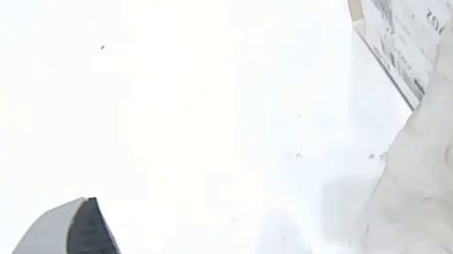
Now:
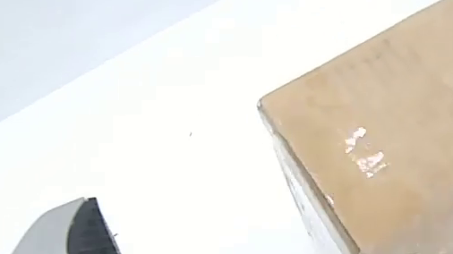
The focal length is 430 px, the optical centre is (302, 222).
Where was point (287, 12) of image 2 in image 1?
out of view
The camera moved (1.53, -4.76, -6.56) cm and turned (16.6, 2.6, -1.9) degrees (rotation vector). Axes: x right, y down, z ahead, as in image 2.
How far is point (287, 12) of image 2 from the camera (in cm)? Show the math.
Match in image 1: out of view, so can't triangulate
Depth by eye ≈ 42.6 cm
